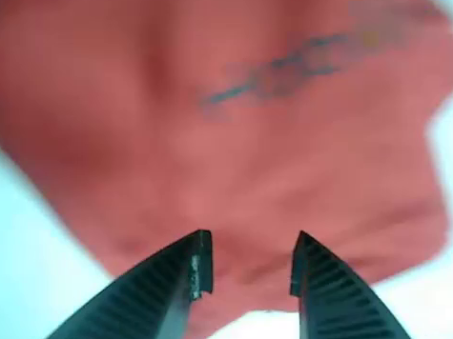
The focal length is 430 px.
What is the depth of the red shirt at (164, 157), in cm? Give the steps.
Actual size ≈ 17.7 cm
Opposite edges: (10, 157), (430, 157)
Apparent size = 430 − 10 = 420 px
Distance = focal length × actual size / apparent size = 430 × 17.7 / 420 = 18.1 cm
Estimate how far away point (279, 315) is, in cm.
21.4
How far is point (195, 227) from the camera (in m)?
0.20
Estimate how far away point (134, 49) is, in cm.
16.6
